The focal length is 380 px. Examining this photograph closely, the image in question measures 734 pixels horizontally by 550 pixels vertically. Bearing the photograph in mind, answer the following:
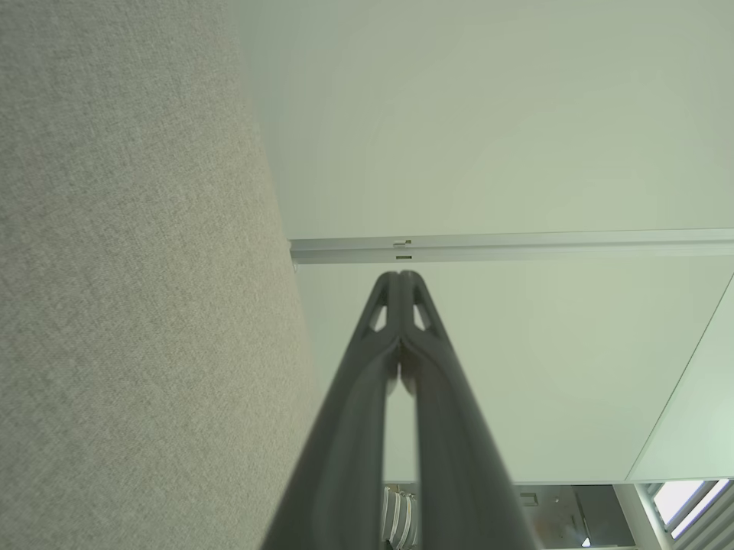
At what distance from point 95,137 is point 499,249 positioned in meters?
0.65

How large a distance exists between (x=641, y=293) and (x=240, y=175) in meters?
0.76

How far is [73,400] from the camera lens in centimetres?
15.6

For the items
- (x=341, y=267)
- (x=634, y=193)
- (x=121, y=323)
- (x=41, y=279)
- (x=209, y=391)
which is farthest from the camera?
(x=341, y=267)

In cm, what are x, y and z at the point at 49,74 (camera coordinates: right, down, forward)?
(-12.6, -8.0, 14.6)

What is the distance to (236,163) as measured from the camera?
30.5cm

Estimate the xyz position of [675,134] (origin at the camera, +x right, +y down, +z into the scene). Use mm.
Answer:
(482, -221, 541)

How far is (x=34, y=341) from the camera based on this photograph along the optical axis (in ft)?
0.46

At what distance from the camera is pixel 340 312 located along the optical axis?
84.9 cm

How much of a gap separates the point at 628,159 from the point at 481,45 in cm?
30.2

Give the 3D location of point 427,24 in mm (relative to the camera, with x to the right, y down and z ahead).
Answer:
(85, -358, 515)

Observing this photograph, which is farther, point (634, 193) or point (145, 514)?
point (634, 193)

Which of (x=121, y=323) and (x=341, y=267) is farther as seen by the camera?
(x=341, y=267)

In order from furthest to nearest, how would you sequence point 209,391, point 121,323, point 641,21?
point 641,21
point 209,391
point 121,323

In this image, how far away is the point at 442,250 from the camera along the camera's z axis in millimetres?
719

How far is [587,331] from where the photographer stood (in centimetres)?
76.9

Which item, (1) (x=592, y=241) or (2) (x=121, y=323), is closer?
(2) (x=121, y=323)

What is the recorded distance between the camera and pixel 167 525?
0.21 meters

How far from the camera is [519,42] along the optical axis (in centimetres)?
50.7

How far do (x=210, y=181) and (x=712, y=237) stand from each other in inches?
32.62

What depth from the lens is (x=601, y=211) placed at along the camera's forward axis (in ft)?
2.08

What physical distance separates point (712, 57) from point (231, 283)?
2.338 ft

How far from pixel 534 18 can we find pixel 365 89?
0.26 m
